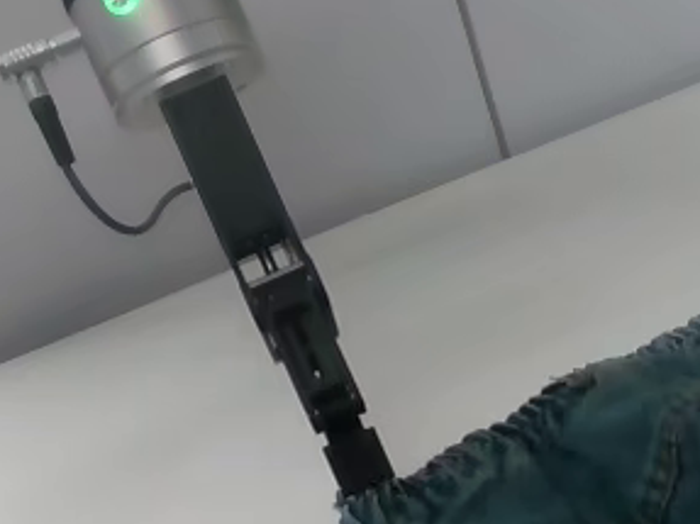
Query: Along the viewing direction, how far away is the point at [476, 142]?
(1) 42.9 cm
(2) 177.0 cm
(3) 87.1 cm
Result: (3) 87.1 cm
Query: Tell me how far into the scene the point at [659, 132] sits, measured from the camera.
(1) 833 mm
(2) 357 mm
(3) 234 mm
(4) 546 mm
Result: (1) 833 mm
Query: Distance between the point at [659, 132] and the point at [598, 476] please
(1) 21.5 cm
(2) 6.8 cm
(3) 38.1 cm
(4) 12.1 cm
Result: (3) 38.1 cm
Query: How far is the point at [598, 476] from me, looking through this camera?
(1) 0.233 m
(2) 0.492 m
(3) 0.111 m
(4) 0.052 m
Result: (2) 0.492 m
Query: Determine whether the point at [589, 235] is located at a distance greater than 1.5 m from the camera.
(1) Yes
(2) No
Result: (2) No
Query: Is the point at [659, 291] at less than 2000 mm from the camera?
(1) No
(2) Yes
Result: (2) Yes
